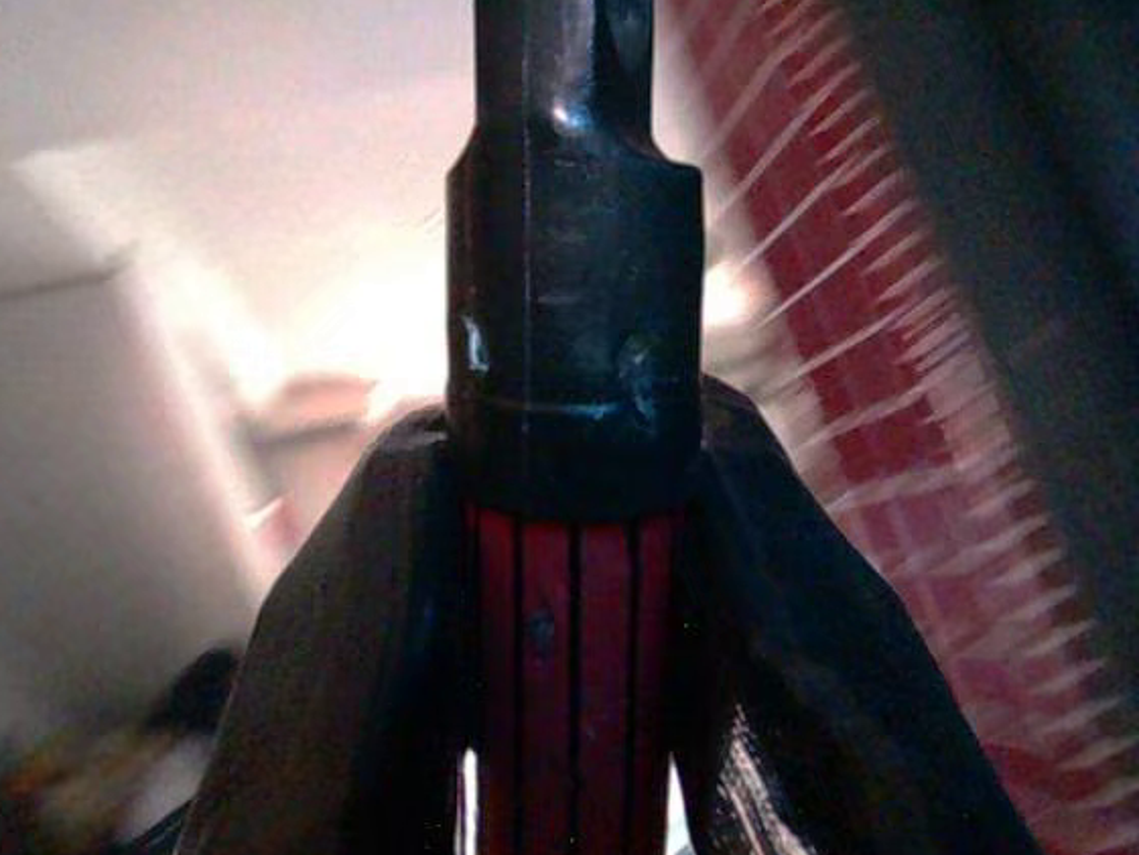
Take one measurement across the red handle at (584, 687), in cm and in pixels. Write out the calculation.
Real size ≈ 1.5 cm
Edges: (484, 687), (662, 687)
Apparent size = 662 - 484 = 178 px
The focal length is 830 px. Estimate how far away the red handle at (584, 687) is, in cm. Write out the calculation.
Distance from the camera = focal length × real size / apparent size = 830 × 1.5 / 178 = 7.0 cm
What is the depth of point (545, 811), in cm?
7.4
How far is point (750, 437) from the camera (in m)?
0.072
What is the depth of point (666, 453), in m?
0.068
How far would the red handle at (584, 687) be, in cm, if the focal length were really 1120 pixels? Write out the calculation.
Distance from the camera = focal length × real size / apparent size = 1120 × 1.5 / 178 = 9.4 cm
